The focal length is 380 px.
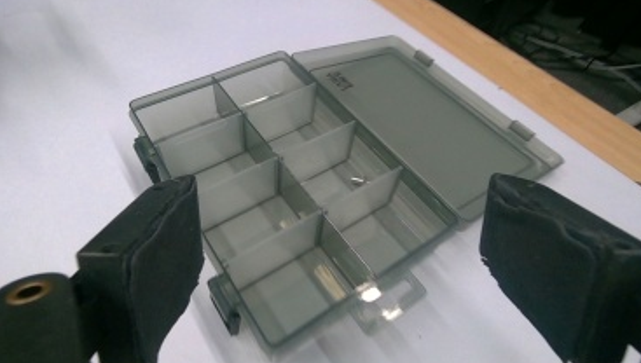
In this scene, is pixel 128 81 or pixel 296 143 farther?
pixel 128 81

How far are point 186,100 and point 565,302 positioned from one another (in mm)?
273

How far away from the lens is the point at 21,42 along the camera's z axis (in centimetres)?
35.5

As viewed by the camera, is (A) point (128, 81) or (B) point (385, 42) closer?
(A) point (128, 81)

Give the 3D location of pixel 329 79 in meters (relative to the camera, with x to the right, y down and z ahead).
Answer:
(0.007, -0.089, 0.327)

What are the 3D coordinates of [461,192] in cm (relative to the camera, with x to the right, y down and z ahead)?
(10.2, 0.8, 27.7)

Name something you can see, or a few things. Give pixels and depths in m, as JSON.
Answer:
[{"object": "box", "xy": [287, 191], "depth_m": 0.253}]

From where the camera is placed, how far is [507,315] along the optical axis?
23.5 centimetres

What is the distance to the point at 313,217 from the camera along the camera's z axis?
0.711ft

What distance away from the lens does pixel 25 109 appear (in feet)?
0.995

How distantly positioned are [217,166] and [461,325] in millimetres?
195

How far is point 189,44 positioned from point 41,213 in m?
0.213

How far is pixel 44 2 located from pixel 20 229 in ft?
0.993

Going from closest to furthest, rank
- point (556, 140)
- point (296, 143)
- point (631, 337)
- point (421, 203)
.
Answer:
point (631, 337) < point (421, 203) < point (296, 143) < point (556, 140)

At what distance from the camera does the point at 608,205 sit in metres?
0.291

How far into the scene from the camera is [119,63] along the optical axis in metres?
0.349

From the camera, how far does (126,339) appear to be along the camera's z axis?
0.067 m

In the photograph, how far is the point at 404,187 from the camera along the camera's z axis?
0.252m
